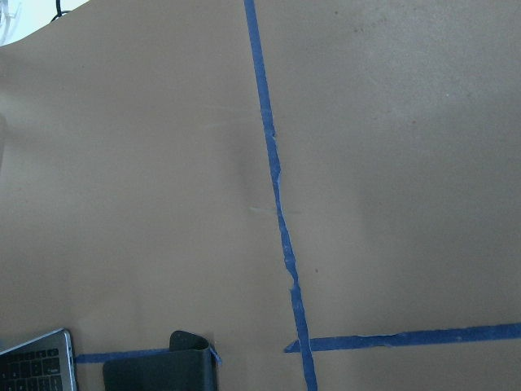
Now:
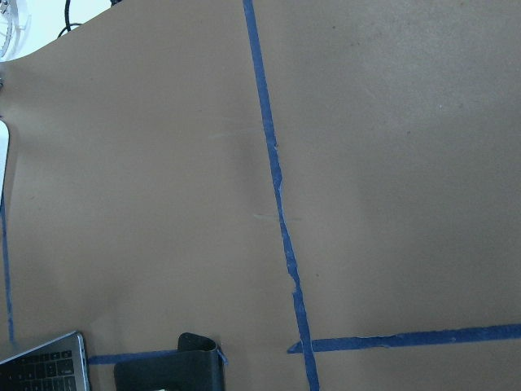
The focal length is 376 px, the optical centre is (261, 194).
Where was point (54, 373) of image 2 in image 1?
[39, 372]
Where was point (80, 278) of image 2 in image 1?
[68, 274]
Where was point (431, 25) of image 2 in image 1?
[438, 11]
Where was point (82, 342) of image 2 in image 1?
[69, 340]
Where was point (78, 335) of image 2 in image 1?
[65, 332]
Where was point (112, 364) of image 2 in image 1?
[101, 363]
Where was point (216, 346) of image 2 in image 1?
[209, 345]
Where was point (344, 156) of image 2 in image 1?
[346, 147]
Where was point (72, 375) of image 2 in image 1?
[58, 374]
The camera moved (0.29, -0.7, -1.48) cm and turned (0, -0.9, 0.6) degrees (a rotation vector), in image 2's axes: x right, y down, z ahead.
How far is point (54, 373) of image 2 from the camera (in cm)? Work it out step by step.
In image 1: (39, 372)
Lens distortion: small
Without the rotation = (39, 372) rotated by (0, 0.9, -0.6) degrees = (49, 373)
Disparity in x = 49 - 54 = -5 px, too small to triangulate
Estimated depth ≈ 42.7 cm
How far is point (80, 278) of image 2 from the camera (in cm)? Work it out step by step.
In image 1: (68, 274)
Lens distortion: small
Without the rotation = (68, 274) rotated by (0, 0.9, -0.6) degrees = (76, 275)
Disparity in x = 76 - 80 = -4 px, too small to triangulate
Estimated depth ≈ 43.7 cm
